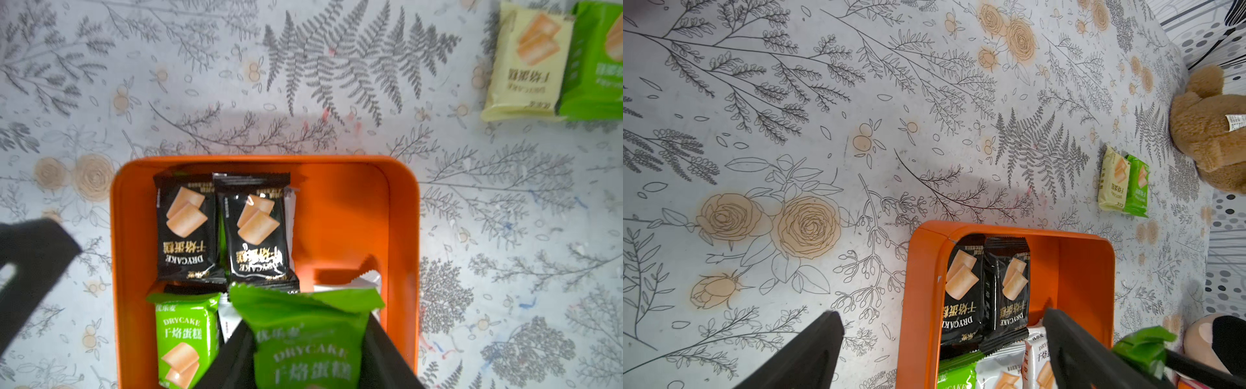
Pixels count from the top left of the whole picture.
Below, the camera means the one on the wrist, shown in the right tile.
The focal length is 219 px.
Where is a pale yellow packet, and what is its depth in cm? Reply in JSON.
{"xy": [1113, 180], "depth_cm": 28.9}
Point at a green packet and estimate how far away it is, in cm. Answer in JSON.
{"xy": [1136, 185], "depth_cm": 31.3}
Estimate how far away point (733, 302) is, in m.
0.129
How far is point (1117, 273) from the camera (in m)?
0.315
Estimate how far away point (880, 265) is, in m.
0.167
